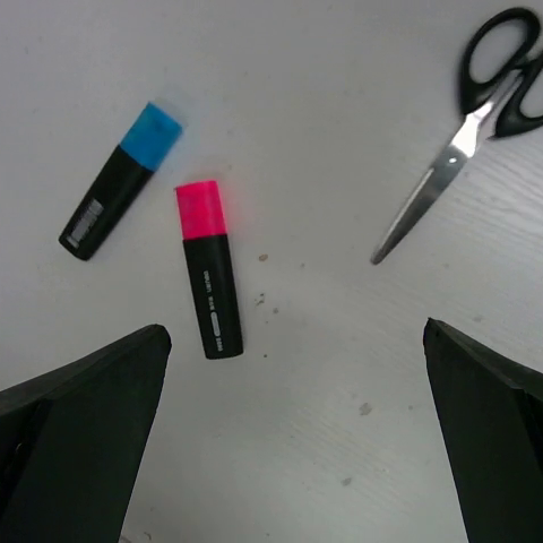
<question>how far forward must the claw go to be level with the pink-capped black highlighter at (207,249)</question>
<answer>9.6 centimetres</answer>
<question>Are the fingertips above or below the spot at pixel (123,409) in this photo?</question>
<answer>above</answer>
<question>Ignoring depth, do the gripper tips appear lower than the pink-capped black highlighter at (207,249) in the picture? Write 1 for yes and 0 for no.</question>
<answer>1</answer>
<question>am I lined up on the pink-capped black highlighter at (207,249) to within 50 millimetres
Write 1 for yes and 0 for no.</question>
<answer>0</answer>
